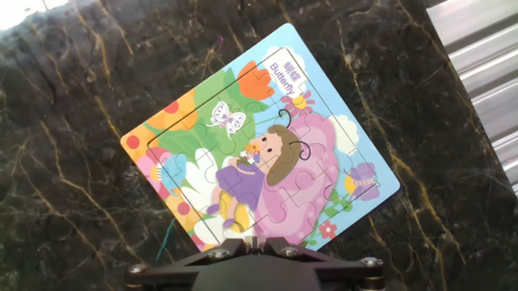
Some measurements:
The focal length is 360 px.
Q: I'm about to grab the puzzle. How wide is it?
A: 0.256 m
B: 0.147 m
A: B: 0.147 m
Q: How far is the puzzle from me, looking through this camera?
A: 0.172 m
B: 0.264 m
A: B: 0.264 m
